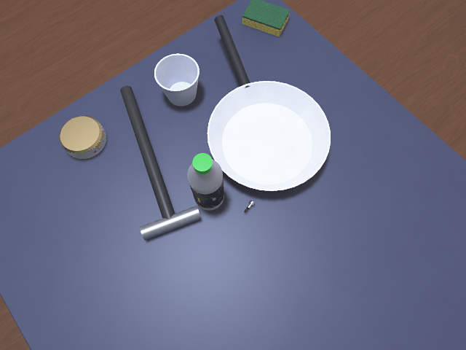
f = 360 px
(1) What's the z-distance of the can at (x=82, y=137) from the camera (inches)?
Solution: 27.9
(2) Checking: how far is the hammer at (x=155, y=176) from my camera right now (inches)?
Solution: 27.1
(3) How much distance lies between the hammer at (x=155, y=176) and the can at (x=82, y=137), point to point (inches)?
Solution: 6.6
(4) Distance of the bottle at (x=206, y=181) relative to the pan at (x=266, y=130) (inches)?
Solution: 9.3
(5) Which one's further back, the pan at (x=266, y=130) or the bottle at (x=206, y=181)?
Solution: pan
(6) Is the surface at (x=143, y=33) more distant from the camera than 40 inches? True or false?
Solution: true
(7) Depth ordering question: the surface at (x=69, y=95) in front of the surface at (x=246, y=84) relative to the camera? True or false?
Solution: false
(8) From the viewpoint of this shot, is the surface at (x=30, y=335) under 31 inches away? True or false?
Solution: true
